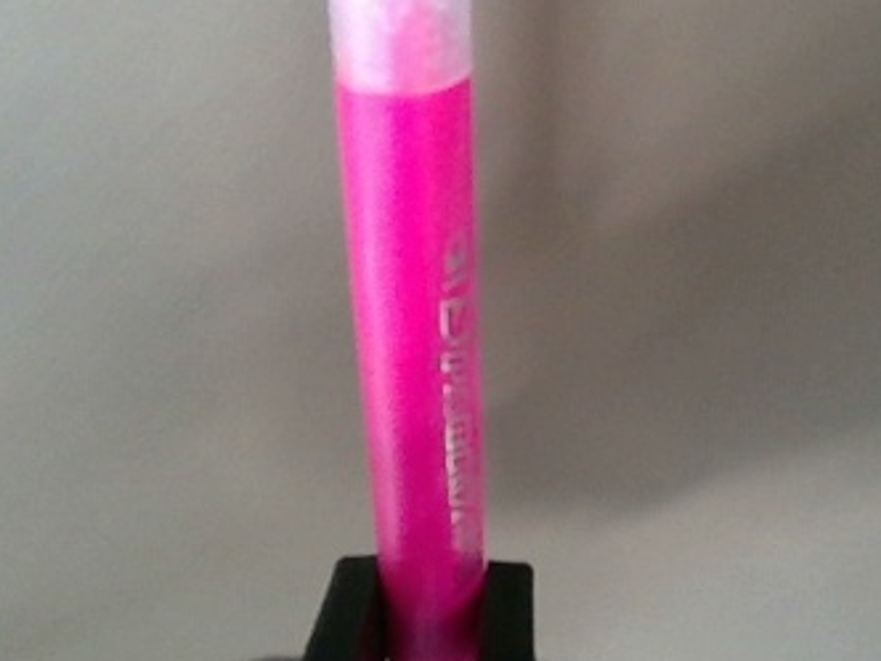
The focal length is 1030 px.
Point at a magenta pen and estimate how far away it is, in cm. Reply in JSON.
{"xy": [409, 250], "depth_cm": 11.5}
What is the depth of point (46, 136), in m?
0.17
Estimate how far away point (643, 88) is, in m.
0.15
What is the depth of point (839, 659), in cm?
20.8
